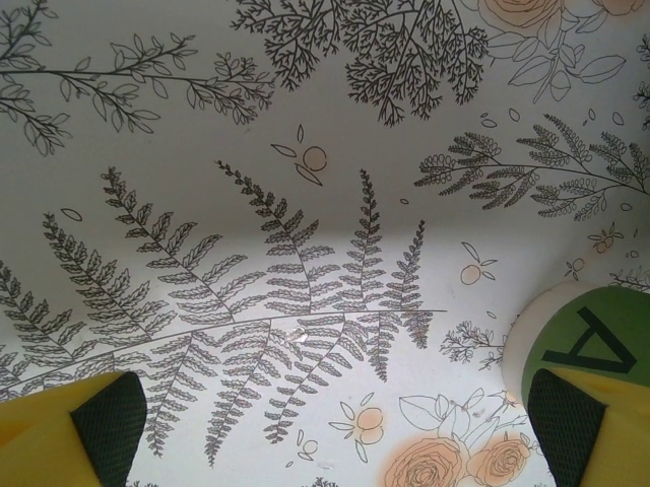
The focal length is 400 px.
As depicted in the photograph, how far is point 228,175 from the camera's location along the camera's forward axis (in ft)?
0.37

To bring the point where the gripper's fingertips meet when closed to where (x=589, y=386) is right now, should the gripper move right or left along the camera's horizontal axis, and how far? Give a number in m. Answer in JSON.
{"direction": "right", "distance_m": 0.051}

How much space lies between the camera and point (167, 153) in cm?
10.7

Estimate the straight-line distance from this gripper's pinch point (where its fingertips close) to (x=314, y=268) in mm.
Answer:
44

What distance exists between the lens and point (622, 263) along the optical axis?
16.9 cm

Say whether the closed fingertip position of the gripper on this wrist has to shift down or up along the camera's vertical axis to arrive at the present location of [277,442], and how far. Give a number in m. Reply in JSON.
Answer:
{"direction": "down", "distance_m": 0.037}

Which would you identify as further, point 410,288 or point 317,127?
point 410,288

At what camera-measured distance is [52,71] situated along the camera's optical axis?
0.313 ft

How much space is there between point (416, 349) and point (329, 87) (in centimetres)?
9.8

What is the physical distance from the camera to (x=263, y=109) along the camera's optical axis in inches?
4.39

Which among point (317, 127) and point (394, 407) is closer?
point (317, 127)

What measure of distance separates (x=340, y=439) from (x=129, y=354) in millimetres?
83

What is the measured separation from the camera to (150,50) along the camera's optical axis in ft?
0.33

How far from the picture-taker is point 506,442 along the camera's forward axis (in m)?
0.18

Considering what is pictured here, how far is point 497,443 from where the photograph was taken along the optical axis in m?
0.18

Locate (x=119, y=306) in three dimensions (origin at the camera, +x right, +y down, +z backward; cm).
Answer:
(-6.1, 1.8, -11.4)

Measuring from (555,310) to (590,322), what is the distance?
0.50 inches

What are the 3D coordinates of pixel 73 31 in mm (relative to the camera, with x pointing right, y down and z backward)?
(-62, -51, -95)

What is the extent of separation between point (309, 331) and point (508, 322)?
83mm

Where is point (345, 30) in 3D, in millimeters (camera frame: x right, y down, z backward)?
(5, -61, -112)

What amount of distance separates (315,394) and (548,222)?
110 mm

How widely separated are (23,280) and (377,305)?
0.10 m

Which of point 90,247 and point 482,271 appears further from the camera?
point 482,271

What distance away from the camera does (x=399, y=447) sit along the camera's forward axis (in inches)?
6.28

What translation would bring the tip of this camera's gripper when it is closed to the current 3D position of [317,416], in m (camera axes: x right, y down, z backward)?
(-0.006, 0.029, -0.050)
